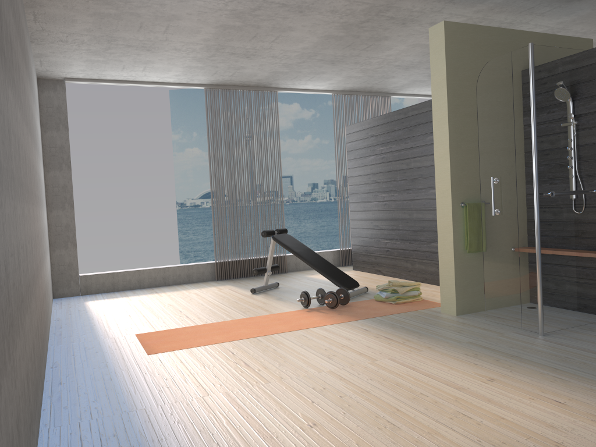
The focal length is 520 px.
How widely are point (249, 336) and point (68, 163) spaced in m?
3.92

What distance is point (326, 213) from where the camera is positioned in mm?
36938

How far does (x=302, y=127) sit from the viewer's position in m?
36.8

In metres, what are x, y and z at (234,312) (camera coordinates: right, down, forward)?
(-0.63, 0.88, 5.09)

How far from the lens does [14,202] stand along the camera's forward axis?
206cm

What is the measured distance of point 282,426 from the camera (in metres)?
2.42

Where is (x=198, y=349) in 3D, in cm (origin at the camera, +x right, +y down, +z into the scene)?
(-74, 94, 383)

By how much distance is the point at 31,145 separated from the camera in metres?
3.73

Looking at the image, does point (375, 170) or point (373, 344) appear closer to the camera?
point (373, 344)

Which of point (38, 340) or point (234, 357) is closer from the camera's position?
point (38, 340)

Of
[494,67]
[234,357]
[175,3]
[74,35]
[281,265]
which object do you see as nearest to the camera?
[234,357]

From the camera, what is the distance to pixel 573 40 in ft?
16.4

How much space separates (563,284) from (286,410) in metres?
2.36

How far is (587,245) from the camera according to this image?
12.7ft

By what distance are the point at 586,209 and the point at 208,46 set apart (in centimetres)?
396

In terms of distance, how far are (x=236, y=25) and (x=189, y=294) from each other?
3192 millimetres

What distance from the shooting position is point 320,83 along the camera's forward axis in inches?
296

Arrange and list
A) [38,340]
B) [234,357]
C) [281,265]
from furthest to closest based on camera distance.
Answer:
[281,265]
[234,357]
[38,340]

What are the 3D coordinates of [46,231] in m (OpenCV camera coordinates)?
(-2.80, 0.09, 5.75)

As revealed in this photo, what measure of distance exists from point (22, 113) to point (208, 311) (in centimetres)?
277

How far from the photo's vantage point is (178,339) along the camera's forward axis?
164 inches

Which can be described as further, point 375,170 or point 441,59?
point 375,170

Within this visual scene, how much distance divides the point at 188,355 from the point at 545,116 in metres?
3.06
